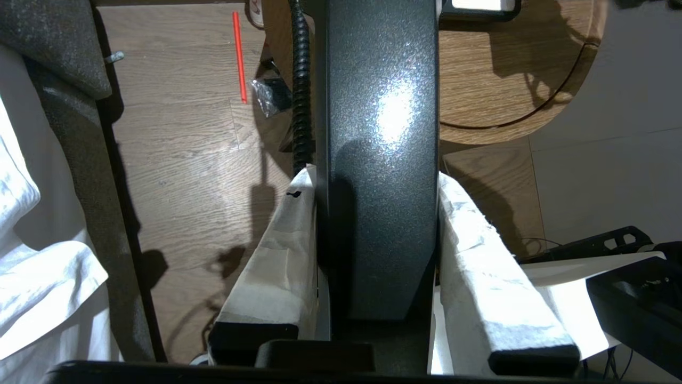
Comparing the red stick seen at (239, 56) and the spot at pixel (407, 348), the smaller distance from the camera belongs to the spot at pixel (407, 348).
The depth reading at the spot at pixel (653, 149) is 78.3 cm.
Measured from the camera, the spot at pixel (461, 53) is 37.5 cm away.
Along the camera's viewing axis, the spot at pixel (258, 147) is 87.5 cm out.
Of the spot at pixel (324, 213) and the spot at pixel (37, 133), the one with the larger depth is the spot at pixel (37, 133).
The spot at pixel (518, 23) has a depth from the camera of 40.2 cm.
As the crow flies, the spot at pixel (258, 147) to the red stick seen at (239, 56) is 23.4 cm.
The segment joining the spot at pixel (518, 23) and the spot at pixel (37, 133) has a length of 59.4 cm.
